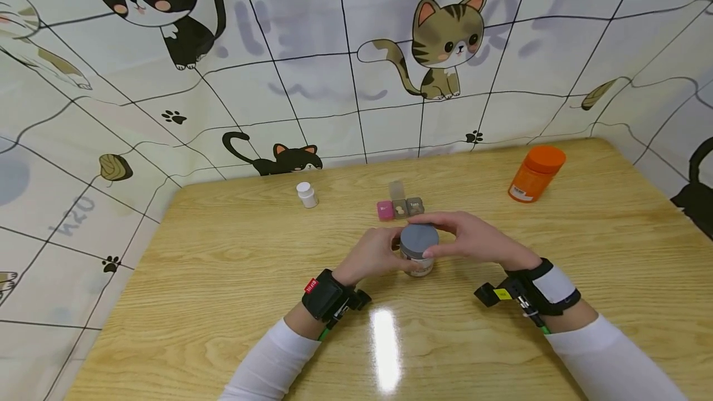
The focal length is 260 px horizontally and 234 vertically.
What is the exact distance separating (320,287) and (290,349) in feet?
0.28

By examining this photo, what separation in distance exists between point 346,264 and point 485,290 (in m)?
0.19

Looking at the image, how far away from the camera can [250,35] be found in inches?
14.89

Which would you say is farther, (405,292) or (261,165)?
(261,165)

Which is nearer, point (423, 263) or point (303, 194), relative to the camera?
point (423, 263)

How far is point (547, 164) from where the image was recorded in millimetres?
414

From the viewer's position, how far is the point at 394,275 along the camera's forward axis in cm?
44.4

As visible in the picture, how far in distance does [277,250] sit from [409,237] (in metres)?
0.27

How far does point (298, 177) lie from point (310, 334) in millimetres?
393

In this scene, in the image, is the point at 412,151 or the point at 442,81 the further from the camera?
the point at 412,151

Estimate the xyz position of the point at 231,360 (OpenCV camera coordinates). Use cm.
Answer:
(-18.1, 26.5, 39.7)

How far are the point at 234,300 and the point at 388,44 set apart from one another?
0.52 metres

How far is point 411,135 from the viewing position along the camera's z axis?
1.805 ft

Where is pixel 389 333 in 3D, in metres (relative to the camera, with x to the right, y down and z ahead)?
(0.055, 0.215, 0.386)

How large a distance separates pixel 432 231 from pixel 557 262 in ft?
0.74

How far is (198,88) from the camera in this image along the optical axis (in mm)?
422

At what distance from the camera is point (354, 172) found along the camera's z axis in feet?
2.01

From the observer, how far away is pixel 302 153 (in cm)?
58.9

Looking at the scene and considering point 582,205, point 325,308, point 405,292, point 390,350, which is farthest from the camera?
point 582,205

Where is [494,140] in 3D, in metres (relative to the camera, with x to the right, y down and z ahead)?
(0.298, -0.142, 0.554)

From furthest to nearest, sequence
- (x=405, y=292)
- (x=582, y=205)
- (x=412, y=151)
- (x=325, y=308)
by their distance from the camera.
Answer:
(x=412, y=151), (x=582, y=205), (x=405, y=292), (x=325, y=308)

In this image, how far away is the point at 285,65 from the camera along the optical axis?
0.42 metres

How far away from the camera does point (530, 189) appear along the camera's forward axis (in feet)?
1.51
